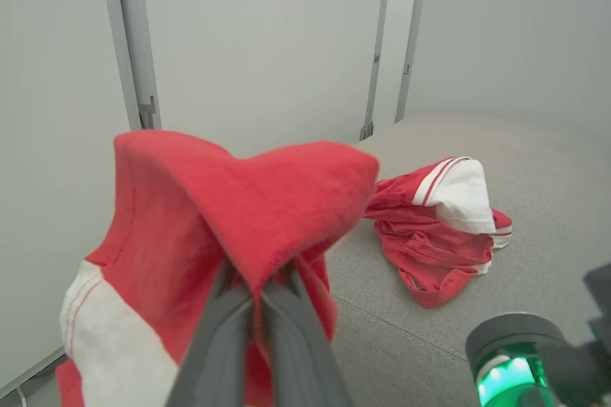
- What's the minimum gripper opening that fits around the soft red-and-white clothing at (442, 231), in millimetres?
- Approximately 142 mm
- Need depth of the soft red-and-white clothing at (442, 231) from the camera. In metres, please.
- Approximately 0.425 m
